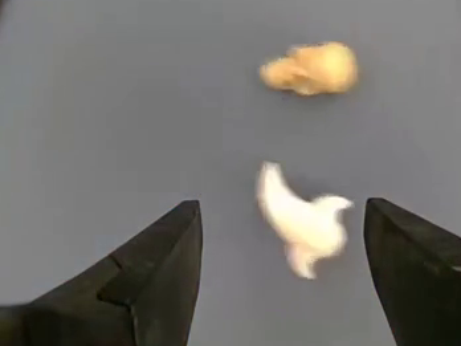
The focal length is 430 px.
**Question:** When the white trinket is dragged toward the photo's centre, which side of it trails, right or left?
**Answer:** right

**Question:** Which direction of camera yaw, left or right, would bring the white trinket closer to the middle of the image?
**Answer:** right

